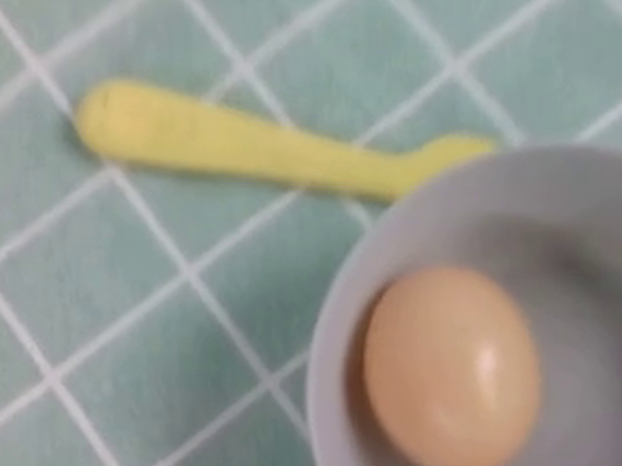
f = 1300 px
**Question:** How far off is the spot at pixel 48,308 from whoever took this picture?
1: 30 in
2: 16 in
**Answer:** 2

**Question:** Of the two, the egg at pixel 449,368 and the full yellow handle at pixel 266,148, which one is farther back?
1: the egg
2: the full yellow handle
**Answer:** 2

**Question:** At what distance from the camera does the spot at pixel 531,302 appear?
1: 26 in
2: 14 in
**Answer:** 2

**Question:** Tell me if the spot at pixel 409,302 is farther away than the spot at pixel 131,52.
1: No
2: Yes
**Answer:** 1

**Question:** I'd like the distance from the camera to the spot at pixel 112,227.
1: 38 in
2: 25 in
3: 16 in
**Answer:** 3

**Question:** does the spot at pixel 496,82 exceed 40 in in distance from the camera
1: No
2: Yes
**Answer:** 1

